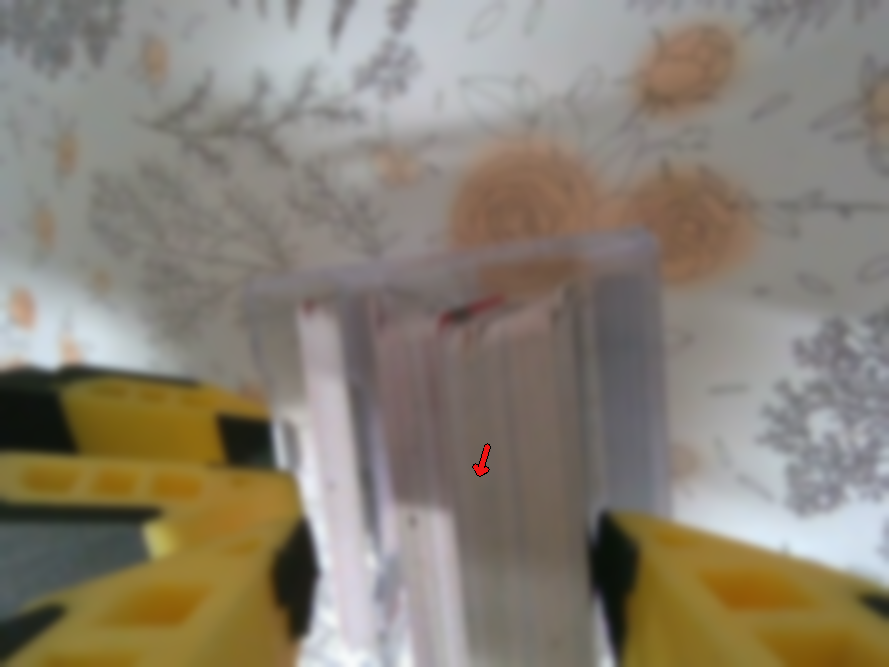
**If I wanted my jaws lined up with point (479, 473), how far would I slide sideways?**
My estimate is 0.5 cm to the right.

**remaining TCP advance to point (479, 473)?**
Close to 0.8 cm.

